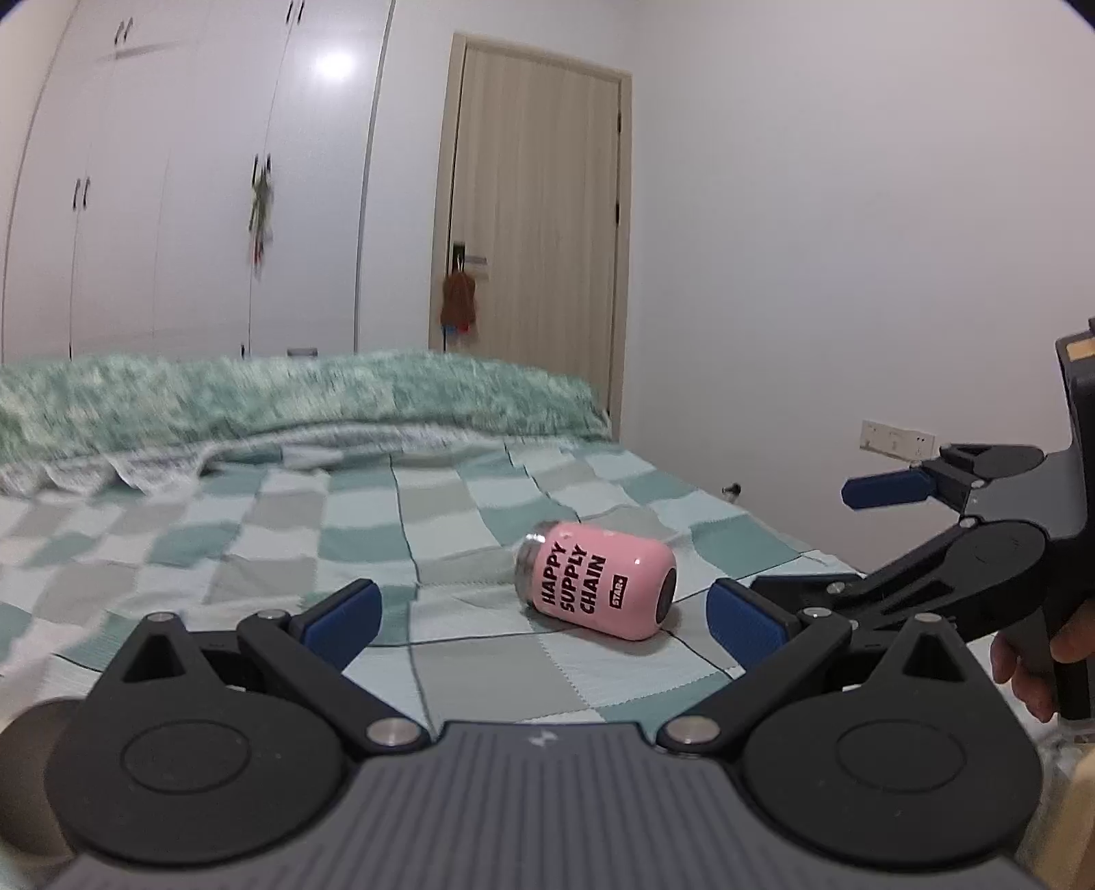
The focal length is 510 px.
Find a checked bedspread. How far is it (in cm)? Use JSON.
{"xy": [287, 520], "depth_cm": 54.5}
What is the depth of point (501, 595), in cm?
42.3
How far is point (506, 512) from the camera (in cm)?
62.4
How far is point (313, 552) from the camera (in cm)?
47.8
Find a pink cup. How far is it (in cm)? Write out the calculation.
Pixel: (597, 588)
Endpoints: (515, 562), (673, 597)
Size in pixels = √((673 − 515)² + (597 − 562)²) = 162 px
Real size ≈ 12.4 cm
Distance from the camera = focal length × real size ÷ size in pixels = 510 × 12.4 ÷ 162 = 39.0 cm
